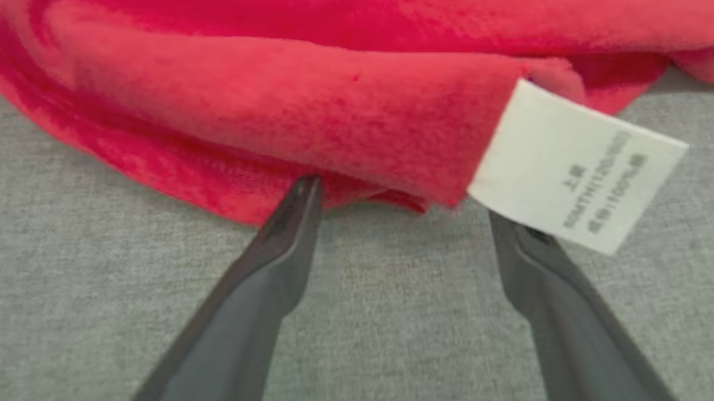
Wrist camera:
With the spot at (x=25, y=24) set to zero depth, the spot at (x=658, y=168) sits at -41 mm.
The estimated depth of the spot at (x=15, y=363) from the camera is 108 mm.
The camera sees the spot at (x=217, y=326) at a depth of 70 mm.
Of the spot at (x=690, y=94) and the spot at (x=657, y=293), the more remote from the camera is the spot at (x=690, y=94).
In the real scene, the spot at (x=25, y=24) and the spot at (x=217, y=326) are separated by 99 mm, point to point.
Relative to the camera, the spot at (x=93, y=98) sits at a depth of 114 mm.
